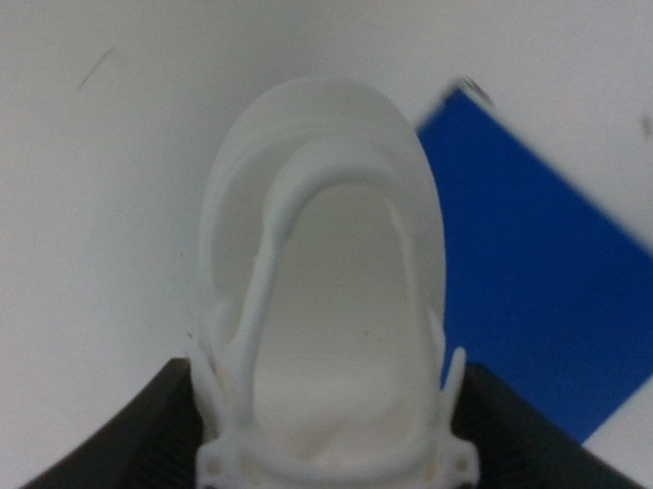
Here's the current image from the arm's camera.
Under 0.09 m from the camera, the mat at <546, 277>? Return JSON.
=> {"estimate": false}
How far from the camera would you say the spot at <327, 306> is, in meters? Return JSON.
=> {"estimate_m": 0.179}
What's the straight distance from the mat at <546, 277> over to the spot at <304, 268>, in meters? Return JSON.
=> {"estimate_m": 0.069}
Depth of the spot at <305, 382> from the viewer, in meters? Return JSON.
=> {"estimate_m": 0.173}
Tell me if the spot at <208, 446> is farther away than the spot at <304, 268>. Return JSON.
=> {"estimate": false}
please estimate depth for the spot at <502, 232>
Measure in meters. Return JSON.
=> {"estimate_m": 0.181}
